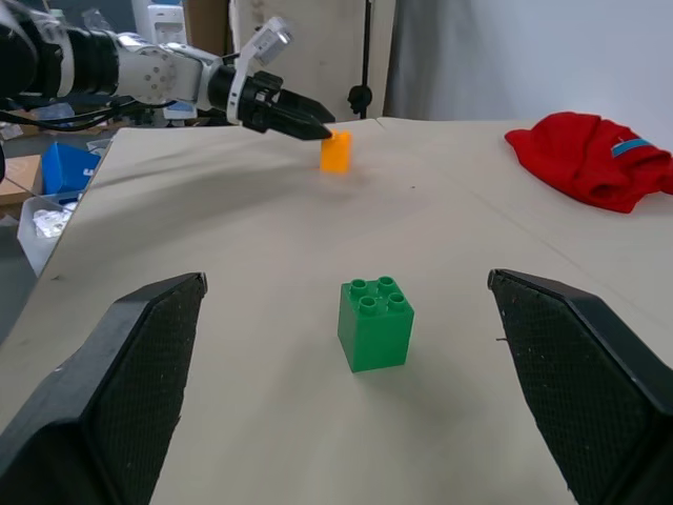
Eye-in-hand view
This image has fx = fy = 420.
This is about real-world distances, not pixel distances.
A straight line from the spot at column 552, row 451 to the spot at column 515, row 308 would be 0.029 metres long.
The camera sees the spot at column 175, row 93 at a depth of 0.421 metres.
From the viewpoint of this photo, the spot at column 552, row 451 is 0.076 metres away.
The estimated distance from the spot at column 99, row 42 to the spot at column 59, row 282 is 0.219 metres.
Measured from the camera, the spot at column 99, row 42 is 0.361 metres away.
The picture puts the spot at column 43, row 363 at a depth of 0.222 metres.
